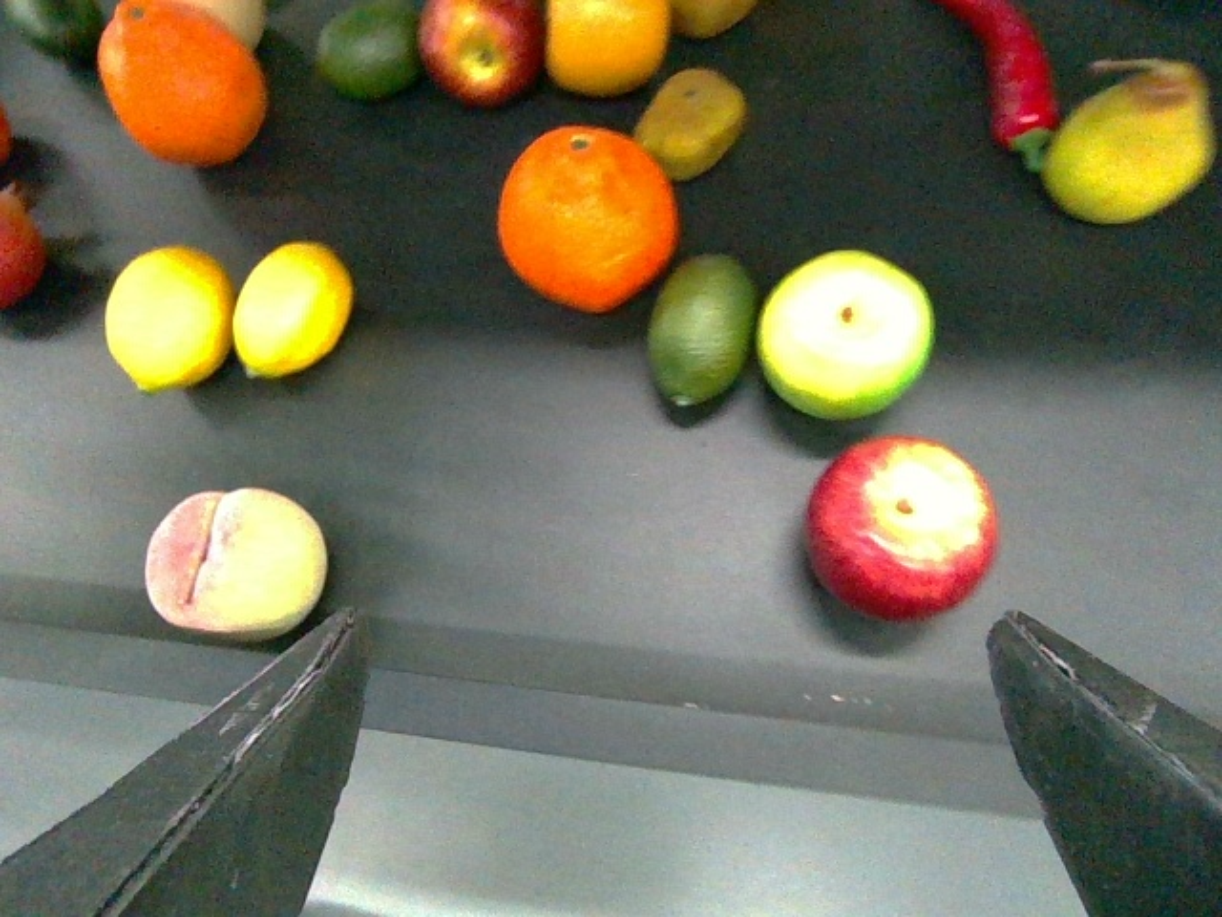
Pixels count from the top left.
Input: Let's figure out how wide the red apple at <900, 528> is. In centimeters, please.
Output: I'd estimate 8.1 cm.
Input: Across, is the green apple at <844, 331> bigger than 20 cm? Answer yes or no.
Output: No.
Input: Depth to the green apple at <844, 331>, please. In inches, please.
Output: Somewhere near 14.5 in.
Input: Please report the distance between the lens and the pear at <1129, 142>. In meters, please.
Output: Maybe 0.398 m.
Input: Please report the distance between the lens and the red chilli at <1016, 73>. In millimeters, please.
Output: 453 mm, roughly.
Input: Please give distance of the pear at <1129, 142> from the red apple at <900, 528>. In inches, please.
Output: I'd say 10.2 in.
